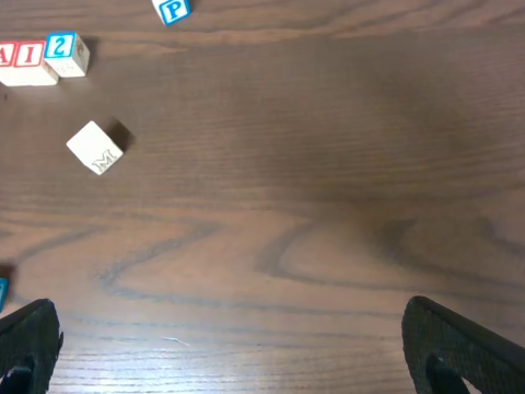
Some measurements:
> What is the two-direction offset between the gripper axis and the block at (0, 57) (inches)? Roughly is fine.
left: 9 in, up: 2 in
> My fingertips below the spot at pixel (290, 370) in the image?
no
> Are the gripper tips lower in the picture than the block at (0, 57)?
yes
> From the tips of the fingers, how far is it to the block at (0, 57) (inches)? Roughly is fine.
15 in
